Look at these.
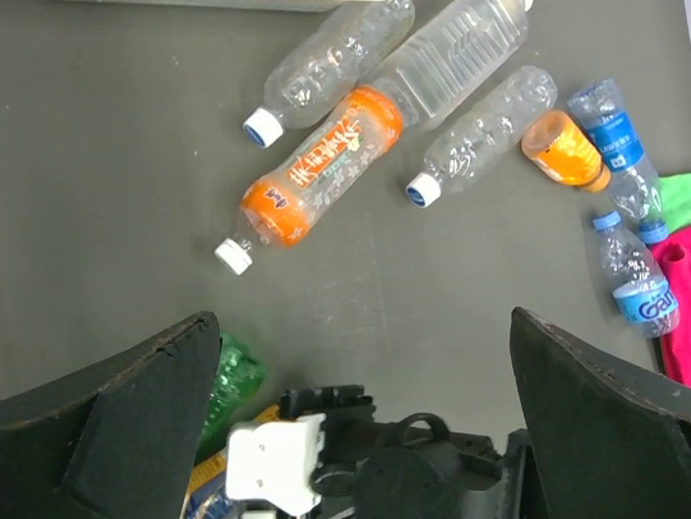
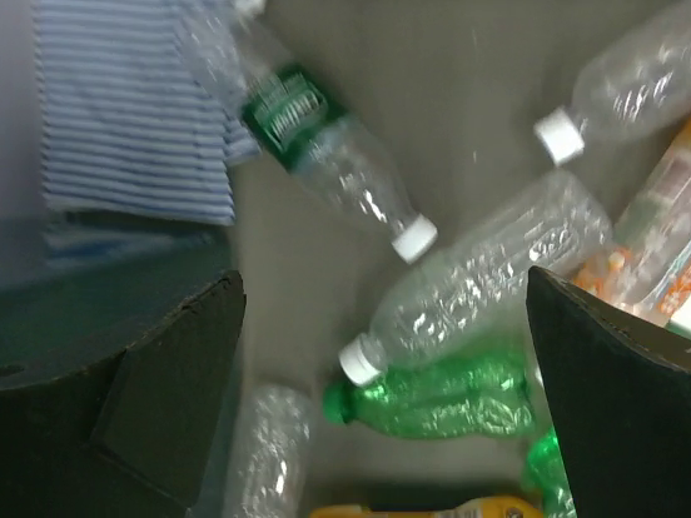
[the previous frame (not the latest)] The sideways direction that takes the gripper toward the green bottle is left.
